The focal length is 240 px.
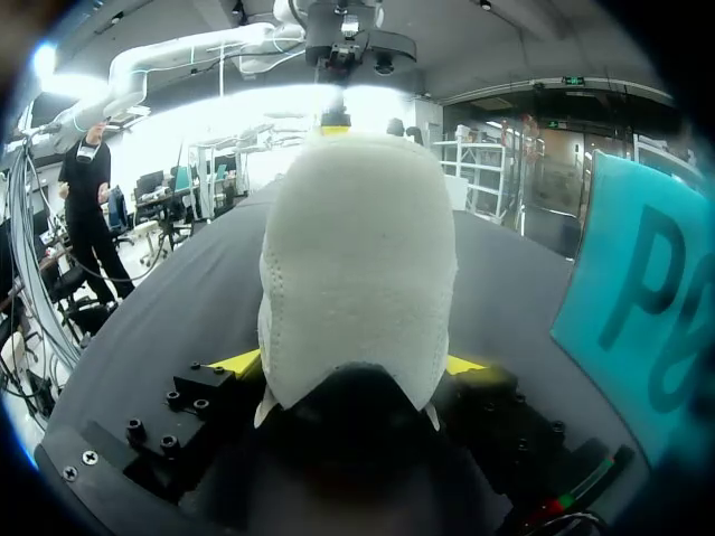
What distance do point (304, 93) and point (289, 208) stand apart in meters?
4.456

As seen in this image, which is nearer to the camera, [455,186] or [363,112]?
[455,186]

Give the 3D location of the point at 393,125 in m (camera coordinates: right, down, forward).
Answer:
(0.783, -3.022, 4.339)

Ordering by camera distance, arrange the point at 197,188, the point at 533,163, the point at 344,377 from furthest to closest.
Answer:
the point at 533,163 > the point at 197,188 > the point at 344,377

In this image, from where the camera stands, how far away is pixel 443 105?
172.99 inches

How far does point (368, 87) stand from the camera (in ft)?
12.669

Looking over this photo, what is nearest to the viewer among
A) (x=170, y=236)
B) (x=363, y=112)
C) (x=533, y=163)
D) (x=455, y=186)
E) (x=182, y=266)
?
(x=182, y=266)

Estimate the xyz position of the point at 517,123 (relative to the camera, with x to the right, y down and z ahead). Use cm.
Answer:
(238.5, -213.1, 239.8)

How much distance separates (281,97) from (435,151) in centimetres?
337.1

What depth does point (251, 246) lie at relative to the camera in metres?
0.320

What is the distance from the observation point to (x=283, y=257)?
0.063 metres

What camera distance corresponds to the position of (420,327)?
0.066 metres

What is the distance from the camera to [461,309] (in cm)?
19.1

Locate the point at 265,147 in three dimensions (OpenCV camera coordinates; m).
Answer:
(-1.251, -1.677, 2.782)

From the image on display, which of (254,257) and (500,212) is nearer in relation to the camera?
(254,257)

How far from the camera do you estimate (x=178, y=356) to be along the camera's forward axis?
0.123 meters

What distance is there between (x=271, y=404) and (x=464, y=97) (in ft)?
18.226

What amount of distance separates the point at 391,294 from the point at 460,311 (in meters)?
0.153

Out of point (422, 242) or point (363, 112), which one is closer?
point (422, 242)

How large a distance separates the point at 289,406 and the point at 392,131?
524.6 cm

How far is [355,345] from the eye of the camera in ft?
0.204

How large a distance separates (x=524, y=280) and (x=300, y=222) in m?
0.290

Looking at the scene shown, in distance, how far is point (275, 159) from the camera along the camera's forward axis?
12.112 ft
